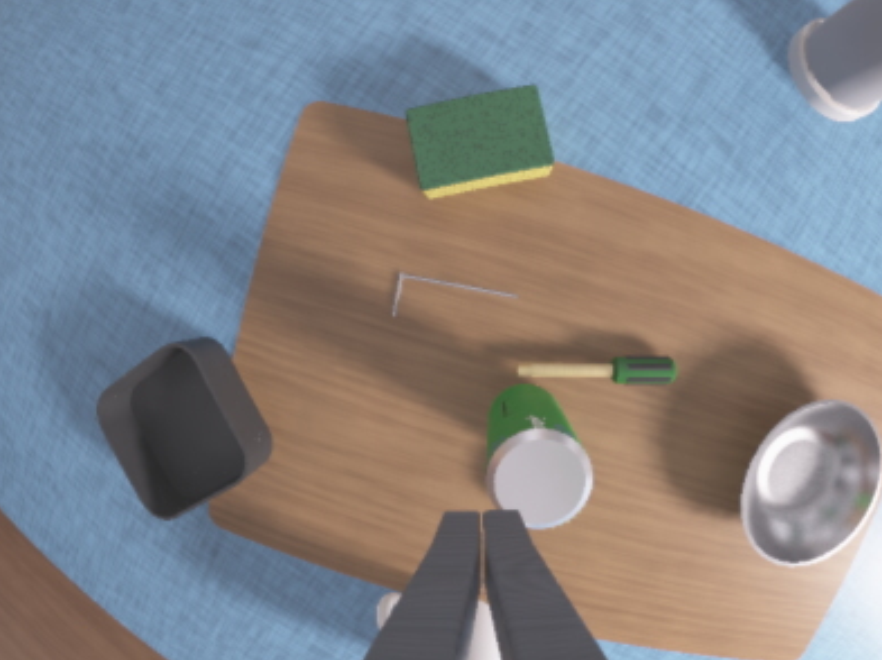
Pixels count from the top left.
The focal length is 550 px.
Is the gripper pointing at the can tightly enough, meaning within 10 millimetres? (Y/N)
N

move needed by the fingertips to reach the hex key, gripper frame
24 millimetres left, 66 millimetres up, 250 millimetres forward

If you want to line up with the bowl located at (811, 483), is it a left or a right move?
right

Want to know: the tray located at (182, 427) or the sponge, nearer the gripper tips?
the sponge

